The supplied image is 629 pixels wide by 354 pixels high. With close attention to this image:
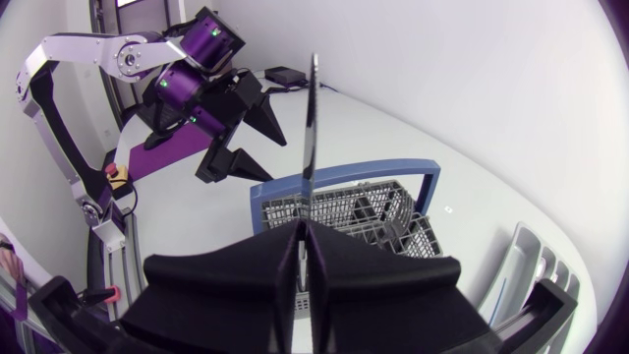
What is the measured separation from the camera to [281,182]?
0.20 m

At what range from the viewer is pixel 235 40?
21.7cm

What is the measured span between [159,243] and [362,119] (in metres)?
0.71

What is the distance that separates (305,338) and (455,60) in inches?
29.70

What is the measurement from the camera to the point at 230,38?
21.2cm

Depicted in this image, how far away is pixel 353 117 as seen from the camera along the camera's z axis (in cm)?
77.5

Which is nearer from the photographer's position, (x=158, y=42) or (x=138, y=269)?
(x=158, y=42)

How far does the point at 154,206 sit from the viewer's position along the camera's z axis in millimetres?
455

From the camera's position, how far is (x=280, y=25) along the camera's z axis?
1130 millimetres

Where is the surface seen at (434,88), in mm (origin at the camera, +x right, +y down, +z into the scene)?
(415, -250, 600)

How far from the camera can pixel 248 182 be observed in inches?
20.57

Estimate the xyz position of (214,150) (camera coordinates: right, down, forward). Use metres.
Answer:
(-0.104, -0.017, 0.242)

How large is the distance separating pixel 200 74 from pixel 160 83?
0.05 metres

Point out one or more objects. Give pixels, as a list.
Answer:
- dark knife (310, 117)

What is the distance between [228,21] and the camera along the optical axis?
1.75m

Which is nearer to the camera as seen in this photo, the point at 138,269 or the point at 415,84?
the point at 138,269

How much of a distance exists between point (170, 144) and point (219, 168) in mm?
591

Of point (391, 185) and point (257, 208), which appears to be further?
point (391, 185)
